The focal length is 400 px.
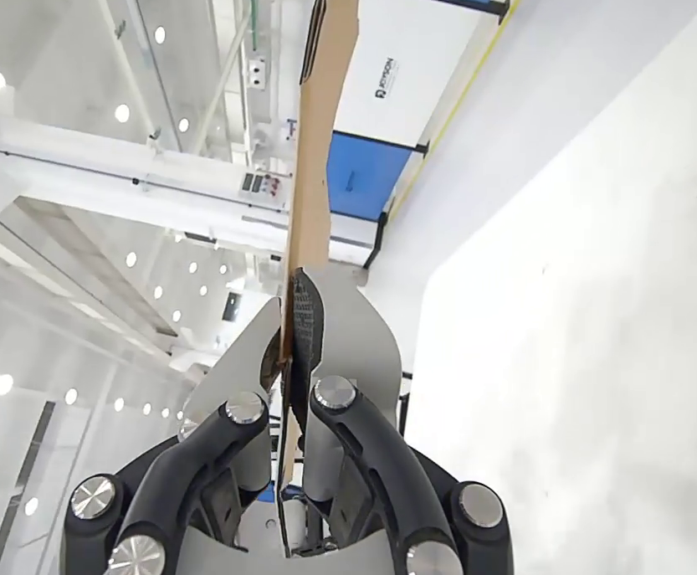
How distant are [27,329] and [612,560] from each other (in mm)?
5003

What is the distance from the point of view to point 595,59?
1.630 m

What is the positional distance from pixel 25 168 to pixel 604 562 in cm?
390.1

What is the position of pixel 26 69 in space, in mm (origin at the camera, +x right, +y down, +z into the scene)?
(-2789, -1900, 3084)

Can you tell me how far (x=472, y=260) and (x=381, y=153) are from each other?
3.209 metres

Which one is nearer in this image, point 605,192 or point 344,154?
point 605,192

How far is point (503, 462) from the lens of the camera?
1.447 feet

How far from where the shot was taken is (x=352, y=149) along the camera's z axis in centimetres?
361.9

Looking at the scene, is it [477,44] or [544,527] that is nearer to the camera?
[544,527]

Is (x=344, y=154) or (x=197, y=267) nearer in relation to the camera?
(x=344, y=154)

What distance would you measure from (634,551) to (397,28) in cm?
324.4

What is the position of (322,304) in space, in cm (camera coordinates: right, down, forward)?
(-0.8, 0.4, 10.5)

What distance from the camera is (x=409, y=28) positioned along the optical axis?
2809 mm

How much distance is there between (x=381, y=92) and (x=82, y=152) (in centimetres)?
243.1

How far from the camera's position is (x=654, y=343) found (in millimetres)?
291

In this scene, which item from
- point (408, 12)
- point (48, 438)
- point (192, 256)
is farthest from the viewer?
point (192, 256)

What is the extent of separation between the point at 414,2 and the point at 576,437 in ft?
10.179

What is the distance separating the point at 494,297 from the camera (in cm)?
54.6

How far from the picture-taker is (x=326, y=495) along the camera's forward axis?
95 millimetres

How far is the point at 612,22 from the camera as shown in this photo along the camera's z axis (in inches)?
61.28

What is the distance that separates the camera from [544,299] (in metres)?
0.436

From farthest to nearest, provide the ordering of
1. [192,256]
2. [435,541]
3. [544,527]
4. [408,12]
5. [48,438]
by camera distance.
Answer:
[192,256] > [48,438] > [408,12] > [544,527] > [435,541]

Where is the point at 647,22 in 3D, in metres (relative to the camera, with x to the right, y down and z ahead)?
(1.030, -0.912, 1.376)
